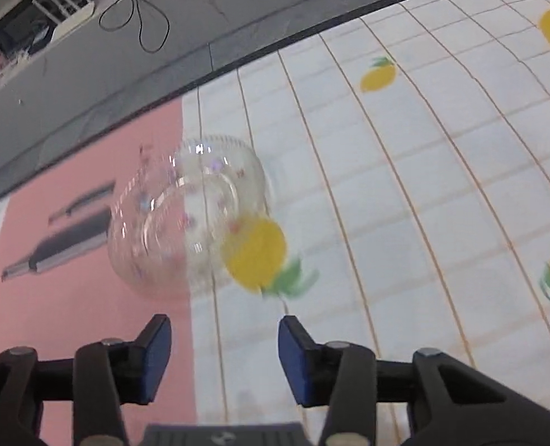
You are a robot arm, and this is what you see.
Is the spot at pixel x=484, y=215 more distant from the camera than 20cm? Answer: Yes.
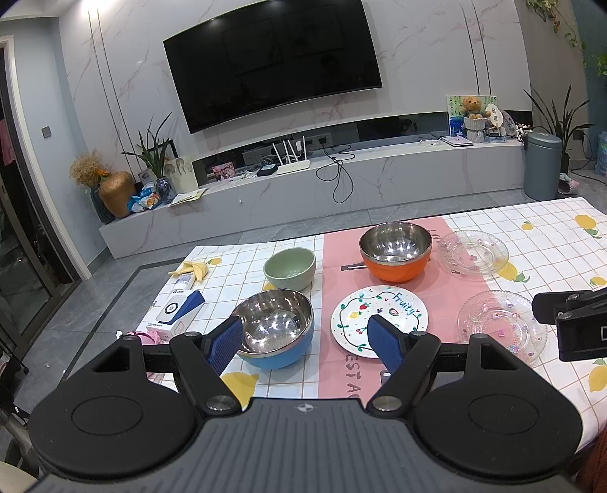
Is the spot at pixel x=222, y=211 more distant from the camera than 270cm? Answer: No.
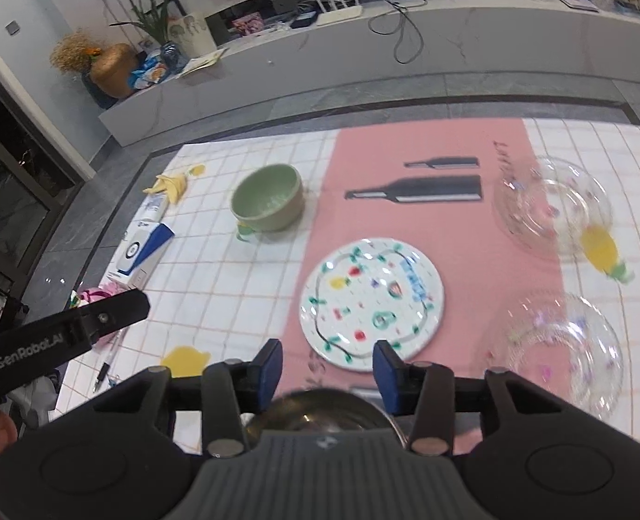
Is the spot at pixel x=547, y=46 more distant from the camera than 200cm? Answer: No.
